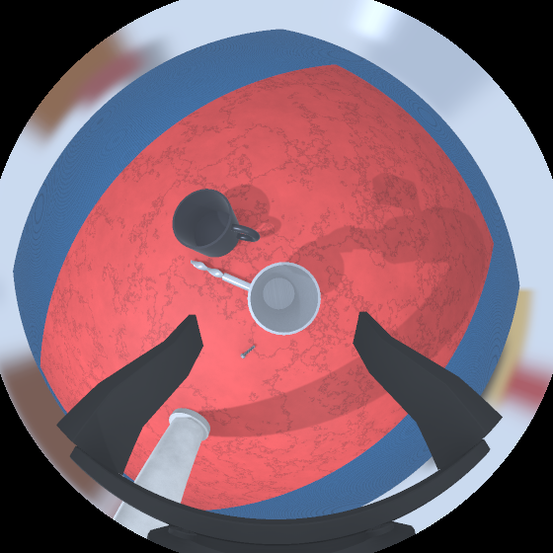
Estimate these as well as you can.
The distance from the camera to the spot at (280, 117) comes out to 30 cm.
The distance between the lens and the mug at (209, 223) is 28 cm.
The estimated depth of the bolt at (247, 352) from the camera is 28 cm.
